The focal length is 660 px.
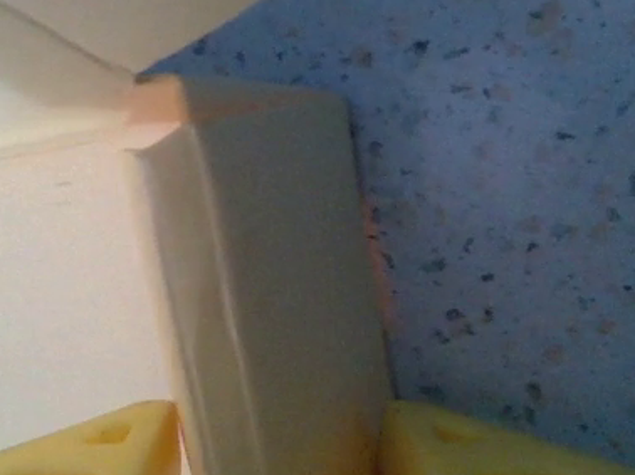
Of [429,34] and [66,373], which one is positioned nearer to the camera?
[429,34]

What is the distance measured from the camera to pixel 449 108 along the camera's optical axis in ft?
0.313

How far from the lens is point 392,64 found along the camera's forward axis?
9.7 centimetres

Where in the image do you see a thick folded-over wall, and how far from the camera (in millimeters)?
[266, 282], 77 millimeters

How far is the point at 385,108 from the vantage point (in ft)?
0.325

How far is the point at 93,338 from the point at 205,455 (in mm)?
60

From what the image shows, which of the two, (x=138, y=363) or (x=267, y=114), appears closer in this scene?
(x=267, y=114)

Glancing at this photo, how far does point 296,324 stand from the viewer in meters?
0.083

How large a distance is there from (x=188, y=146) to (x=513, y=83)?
1.91 inches

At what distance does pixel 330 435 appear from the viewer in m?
0.090

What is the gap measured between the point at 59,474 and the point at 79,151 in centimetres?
6.5

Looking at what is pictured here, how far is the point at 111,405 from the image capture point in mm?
129

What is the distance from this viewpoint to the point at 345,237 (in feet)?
0.319

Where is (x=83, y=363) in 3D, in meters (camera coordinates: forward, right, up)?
(0.130, -0.047, -0.025)

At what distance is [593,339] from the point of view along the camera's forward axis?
0.095 metres

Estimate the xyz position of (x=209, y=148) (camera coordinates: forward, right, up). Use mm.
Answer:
(68, -11, 9)

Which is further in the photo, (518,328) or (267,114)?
(518,328)
